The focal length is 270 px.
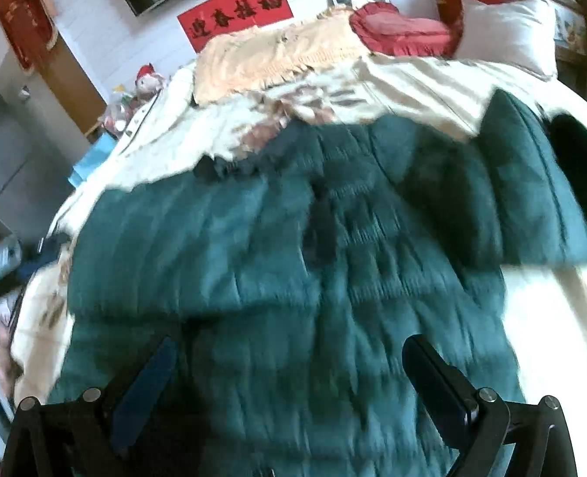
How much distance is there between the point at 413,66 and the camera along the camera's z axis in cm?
46.7

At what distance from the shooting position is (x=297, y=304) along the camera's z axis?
0.584 feet

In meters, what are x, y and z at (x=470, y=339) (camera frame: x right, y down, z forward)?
(0.103, 0.055, 0.123)

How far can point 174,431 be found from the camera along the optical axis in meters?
0.137

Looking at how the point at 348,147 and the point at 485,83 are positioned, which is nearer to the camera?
the point at 348,147

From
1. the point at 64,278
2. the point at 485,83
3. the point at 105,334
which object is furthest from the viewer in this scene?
the point at 64,278

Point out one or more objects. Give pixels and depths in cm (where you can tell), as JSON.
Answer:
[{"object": "red cushion", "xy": [401, 29]}, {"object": "dark green quilted jacket", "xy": [326, 265], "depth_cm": 19.7}, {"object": "white pillow", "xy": [510, 25]}, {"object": "bed", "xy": [435, 77], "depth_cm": 39.7}, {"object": "chest", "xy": [386, 260], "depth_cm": 17.8}, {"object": "orange blanket", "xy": [283, 51], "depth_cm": 77.4}]

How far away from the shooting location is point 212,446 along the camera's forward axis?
123 mm

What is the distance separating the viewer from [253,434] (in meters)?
0.123

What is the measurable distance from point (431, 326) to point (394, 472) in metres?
0.086

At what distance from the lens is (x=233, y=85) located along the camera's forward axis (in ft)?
2.768

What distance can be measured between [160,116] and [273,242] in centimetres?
93.5

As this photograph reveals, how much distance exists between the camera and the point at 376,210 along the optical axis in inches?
8.20

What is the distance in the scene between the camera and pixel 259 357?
0.157 metres

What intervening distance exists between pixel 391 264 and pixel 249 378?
120 mm

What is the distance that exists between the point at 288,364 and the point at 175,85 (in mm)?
1121

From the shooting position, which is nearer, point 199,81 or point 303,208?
point 303,208

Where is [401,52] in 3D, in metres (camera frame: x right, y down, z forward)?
(0.342, -0.600, 0.655)
